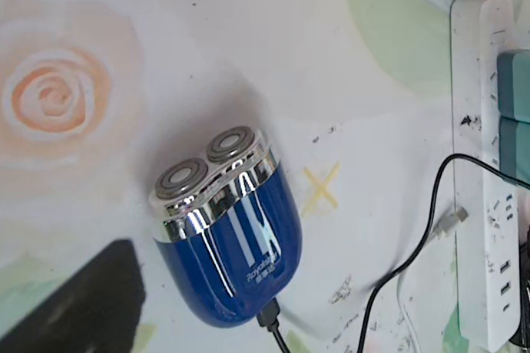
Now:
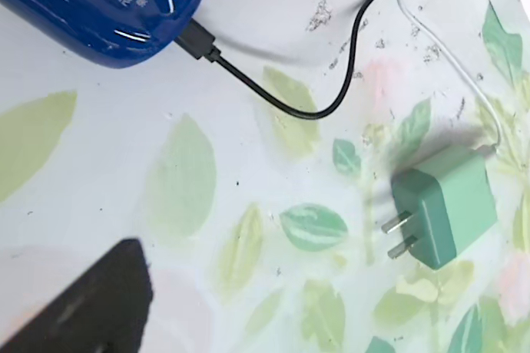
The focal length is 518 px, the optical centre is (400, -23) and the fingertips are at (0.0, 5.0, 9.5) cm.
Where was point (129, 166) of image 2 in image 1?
out of view
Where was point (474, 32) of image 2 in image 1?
[439, 330]
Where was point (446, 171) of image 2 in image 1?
out of view
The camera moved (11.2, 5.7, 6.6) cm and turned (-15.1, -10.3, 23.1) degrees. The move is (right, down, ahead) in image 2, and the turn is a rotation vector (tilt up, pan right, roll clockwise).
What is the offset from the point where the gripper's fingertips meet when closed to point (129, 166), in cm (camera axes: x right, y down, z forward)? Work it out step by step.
In image 1: out of view, so can't triangulate
Estimated depth ≈ 20.4 cm
Right of the camera ≈ -10.7 cm
Down from the camera ≈ 7.0 cm
From the fingertips = (right, down, depth) − fingertips = (-10.7, 7.0, 20.4) − (0.0, 5.0, 9.5) = (-10.7, 2.0, 10.9) cm
Between the fingers? no
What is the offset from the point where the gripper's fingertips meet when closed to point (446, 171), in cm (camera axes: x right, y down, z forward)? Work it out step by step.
In image 1: out of view, so can't triangulate
Estimated depth ≈ 26.2 cm
Right of the camera ≈ 2.3 cm
Down from the camera ≈ 9.2 cm
From the fingertips = (right, down, depth) − fingertips = (2.3, 9.2, 26.2) − (0.0, 5.0, 9.5) = (2.3, 4.2, 16.7) cm
Between the fingers? no
